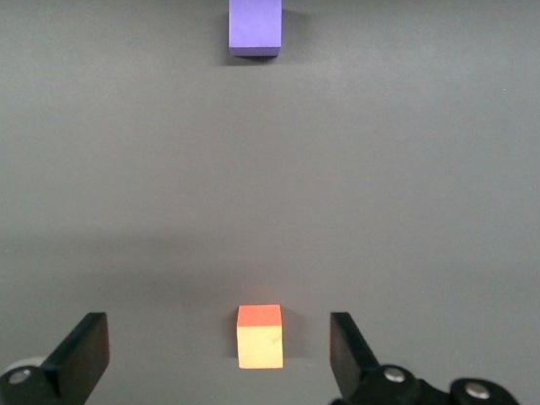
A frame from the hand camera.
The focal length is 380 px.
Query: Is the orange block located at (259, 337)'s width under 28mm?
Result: no
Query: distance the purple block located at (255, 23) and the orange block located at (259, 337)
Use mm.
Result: about 395mm
